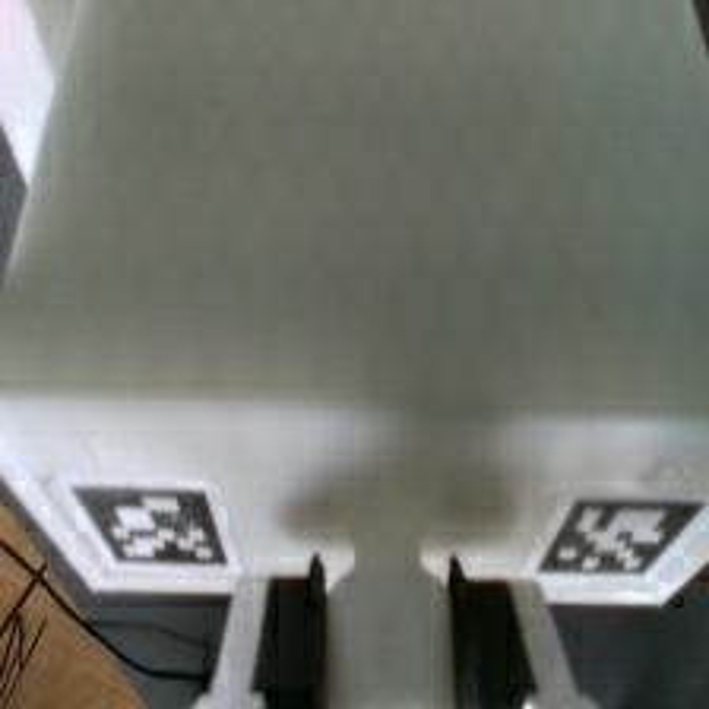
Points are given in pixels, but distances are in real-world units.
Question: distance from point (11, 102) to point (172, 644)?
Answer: 32.5 cm

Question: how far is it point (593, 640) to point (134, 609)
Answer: About 31.4 cm, straight-line.

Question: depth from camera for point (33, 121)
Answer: Close to 13.1 cm.

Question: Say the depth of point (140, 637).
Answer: It's about 39.9 cm away.

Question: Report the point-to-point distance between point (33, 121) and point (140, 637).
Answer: Around 32.7 cm.

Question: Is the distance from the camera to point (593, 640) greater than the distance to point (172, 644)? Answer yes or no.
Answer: no

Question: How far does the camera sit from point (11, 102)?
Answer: About 12.8 cm.

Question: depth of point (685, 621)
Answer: I'd estimate 27.9 cm.

